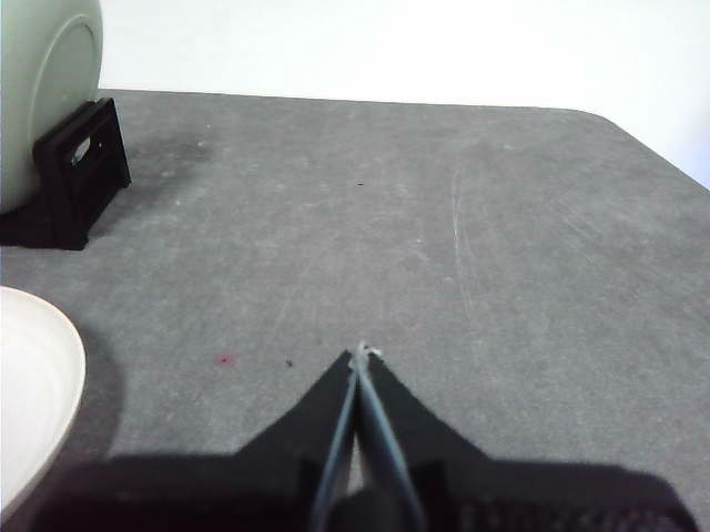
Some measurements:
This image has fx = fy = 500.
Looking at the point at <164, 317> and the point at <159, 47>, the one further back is the point at <159, 47>.
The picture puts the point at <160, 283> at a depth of 343 millimeters.
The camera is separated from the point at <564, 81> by 723 millimeters.
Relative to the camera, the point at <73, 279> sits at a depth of 341 millimeters.
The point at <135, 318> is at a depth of 313 millimeters.
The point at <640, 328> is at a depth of 332 millimeters.
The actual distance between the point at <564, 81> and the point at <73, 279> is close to 675 millimeters.
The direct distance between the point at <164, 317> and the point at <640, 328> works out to 308 millimeters.
